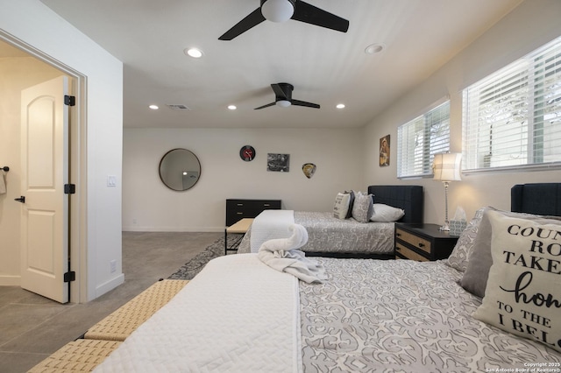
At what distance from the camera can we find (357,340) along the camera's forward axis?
2.33 feet

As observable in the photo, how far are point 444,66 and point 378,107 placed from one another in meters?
1.42

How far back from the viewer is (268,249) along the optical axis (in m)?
1.39

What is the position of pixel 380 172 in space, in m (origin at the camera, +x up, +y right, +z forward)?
(0.25, 1.87, 4.22)

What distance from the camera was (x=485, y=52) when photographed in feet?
6.17

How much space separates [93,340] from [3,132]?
115 inches

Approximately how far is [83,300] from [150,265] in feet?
3.37

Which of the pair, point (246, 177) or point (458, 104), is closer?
point (458, 104)

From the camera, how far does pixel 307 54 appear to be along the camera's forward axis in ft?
7.39

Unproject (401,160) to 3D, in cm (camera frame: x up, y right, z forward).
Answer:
(40, 186, 347)

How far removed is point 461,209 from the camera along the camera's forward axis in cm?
193

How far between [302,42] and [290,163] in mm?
3344

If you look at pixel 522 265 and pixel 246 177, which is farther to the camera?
pixel 246 177

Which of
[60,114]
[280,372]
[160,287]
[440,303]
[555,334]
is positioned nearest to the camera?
[280,372]

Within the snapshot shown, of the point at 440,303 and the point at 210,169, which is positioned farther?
the point at 210,169

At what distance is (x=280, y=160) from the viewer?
5.30 metres

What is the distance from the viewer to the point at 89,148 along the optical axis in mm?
2133

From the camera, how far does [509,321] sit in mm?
754

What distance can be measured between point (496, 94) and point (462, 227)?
1110mm

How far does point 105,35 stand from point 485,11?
308 cm

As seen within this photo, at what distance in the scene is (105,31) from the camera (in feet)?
6.42

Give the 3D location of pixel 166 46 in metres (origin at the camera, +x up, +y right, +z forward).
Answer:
(1.34, -1.09, 2.17)

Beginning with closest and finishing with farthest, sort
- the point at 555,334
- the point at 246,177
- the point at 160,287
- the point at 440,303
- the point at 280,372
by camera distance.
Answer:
the point at 280,372 < the point at 555,334 < the point at 440,303 < the point at 160,287 < the point at 246,177
